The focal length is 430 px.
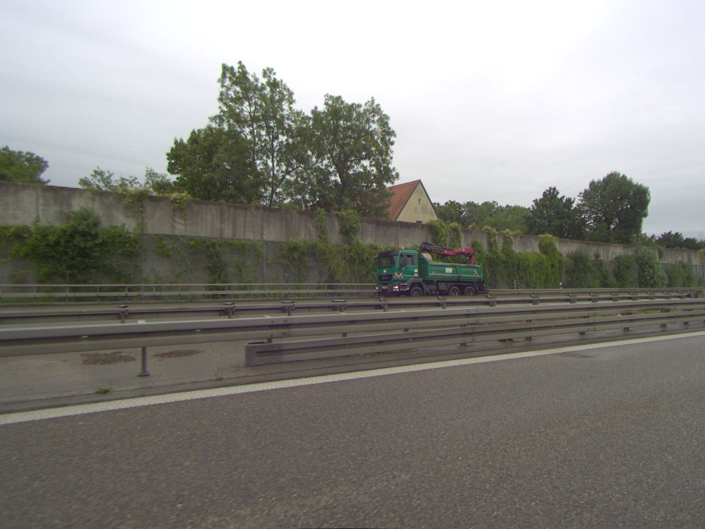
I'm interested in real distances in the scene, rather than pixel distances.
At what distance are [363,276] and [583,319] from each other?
79.1ft

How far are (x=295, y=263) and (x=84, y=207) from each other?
1307 cm

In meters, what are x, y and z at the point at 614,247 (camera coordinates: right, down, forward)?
(35.24, -2.19, 59.09)

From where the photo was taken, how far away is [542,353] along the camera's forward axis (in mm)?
7667

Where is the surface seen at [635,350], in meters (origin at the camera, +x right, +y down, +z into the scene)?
(5.26, 1.54, 8.15)

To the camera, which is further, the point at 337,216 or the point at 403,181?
the point at 403,181

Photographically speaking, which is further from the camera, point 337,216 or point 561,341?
point 337,216

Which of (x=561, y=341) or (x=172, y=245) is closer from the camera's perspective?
(x=561, y=341)

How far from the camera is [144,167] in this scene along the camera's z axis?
67873 mm

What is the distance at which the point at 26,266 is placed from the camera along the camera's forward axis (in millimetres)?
22131

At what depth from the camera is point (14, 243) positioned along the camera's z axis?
21568 mm

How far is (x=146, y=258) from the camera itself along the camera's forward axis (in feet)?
83.3

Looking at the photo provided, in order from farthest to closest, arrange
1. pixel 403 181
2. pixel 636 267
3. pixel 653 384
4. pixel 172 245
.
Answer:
1. pixel 636 267
2. pixel 403 181
3. pixel 172 245
4. pixel 653 384

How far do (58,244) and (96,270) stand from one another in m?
2.35

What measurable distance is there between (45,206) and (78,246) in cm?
262

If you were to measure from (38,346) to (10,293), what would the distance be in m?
20.0

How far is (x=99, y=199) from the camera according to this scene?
24186 millimetres

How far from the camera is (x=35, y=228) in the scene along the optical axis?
21.7m

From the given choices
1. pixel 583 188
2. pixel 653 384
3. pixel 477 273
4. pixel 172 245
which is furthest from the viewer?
pixel 583 188

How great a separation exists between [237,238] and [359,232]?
10423 millimetres

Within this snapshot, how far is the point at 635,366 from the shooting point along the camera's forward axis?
682 centimetres

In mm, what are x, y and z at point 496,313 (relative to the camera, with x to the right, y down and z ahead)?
(2944, 964, 8931)

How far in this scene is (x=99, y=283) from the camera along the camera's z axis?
23.5 m
